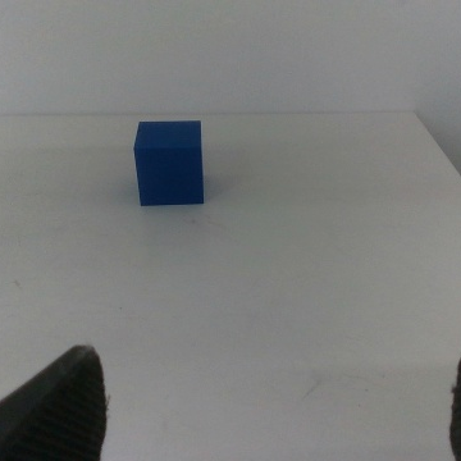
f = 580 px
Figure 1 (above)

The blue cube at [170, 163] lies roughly 0.347 m from the fingertips.
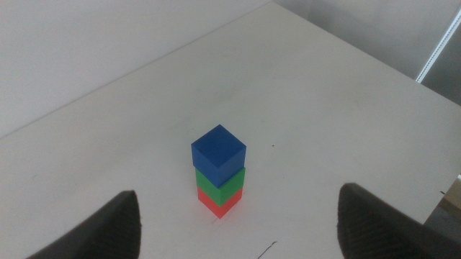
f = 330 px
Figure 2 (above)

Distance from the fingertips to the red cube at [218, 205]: 0.366 m.
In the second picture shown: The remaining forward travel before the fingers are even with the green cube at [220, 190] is 0.271 m.
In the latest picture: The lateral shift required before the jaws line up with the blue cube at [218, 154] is 0.018 m to the left.
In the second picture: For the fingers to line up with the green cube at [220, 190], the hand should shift 0.018 m to the left.
